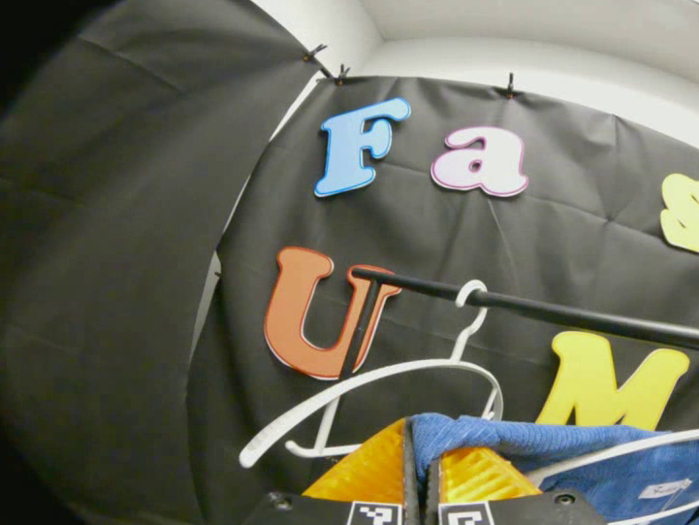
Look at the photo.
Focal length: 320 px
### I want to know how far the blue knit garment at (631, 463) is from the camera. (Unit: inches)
2.9 inches.

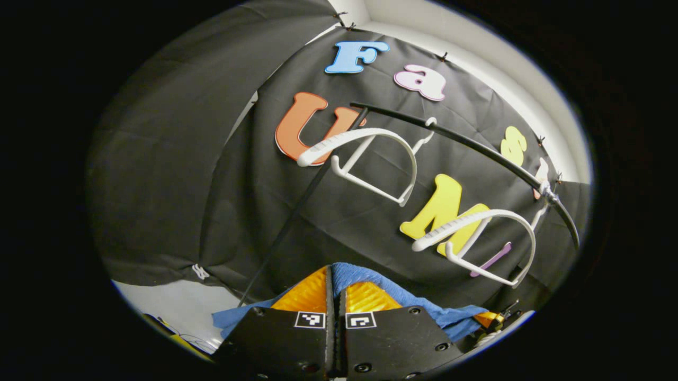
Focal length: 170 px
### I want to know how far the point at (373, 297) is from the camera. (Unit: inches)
3.3 inches.

